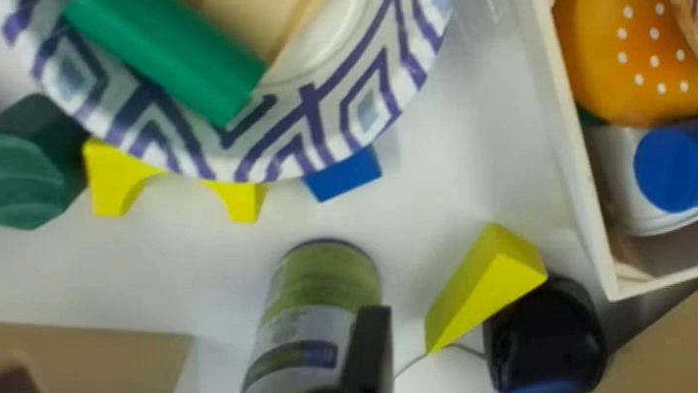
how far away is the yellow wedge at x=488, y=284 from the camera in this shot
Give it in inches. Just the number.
11.2

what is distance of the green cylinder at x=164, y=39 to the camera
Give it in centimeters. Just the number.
25.7

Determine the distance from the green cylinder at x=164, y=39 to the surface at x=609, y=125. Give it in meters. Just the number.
0.157

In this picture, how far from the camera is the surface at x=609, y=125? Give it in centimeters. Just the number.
25.5

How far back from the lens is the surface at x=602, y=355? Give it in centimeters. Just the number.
29.5

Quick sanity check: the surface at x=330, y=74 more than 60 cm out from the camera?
No

